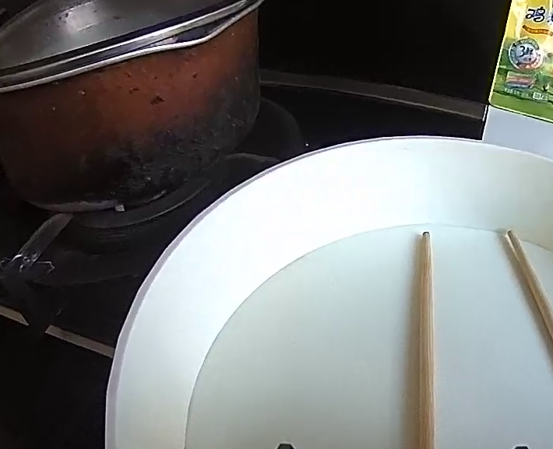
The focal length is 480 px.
[request] I'd like to know which is nearer the camera: the spot at pixel 540,434 or the spot at pixel 406,353.
A) the spot at pixel 540,434
B) the spot at pixel 406,353
[reply] A
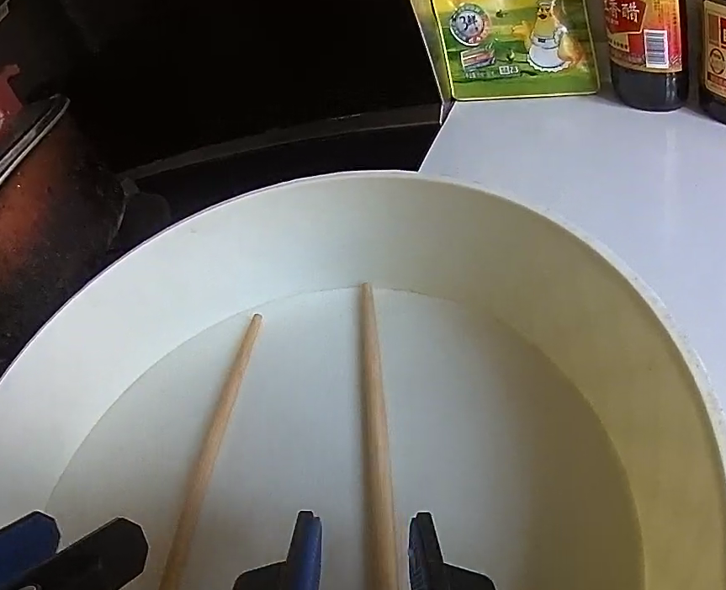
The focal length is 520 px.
[request] I'd like to know which is nearer the camera: the spot at pixel 426,491 or the spot at pixel 521,172.
A) the spot at pixel 426,491
B) the spot at pixel 521,172
[reply] A
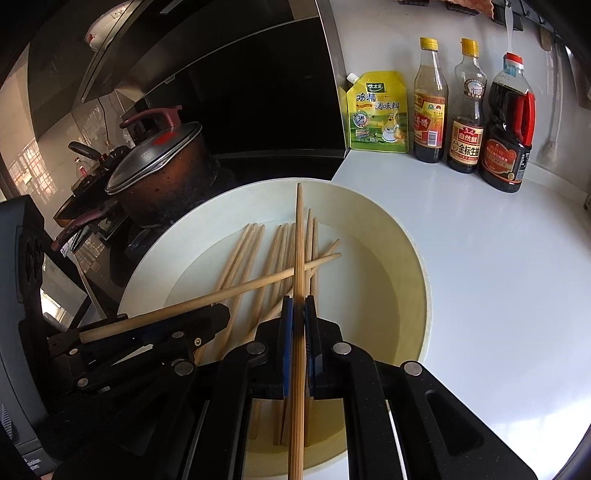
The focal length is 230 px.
[request] I'd like to know which is nearer the camera: the spot at pixel 157,307 or the spot at pixel 164,203.
A) the spot at pixel 157,307
B) the spot at pixel 164,203
[reply] A
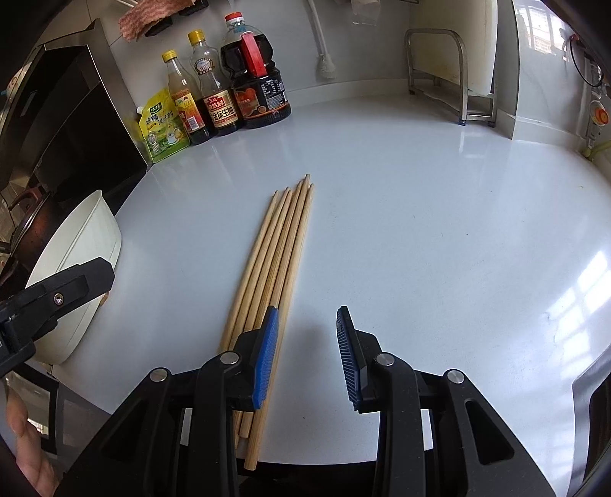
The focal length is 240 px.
[request] I'd like to know which is nearer the camera: the spot at pixel 190,215 or the spot at pixel 124,224.
A) the spot at pixel 124,224
B) the spot at pixel 190,215
[reply] B
